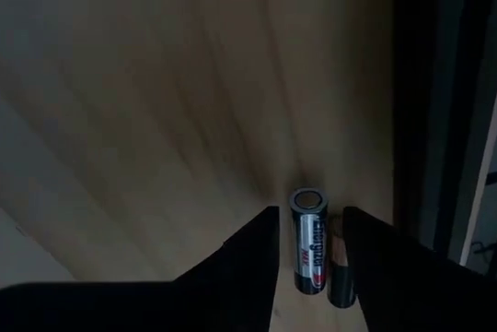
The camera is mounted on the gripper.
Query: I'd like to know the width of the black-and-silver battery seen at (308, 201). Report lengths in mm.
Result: 11 mm
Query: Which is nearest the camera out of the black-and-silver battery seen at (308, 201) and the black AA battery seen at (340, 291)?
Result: the black-and-silver battery
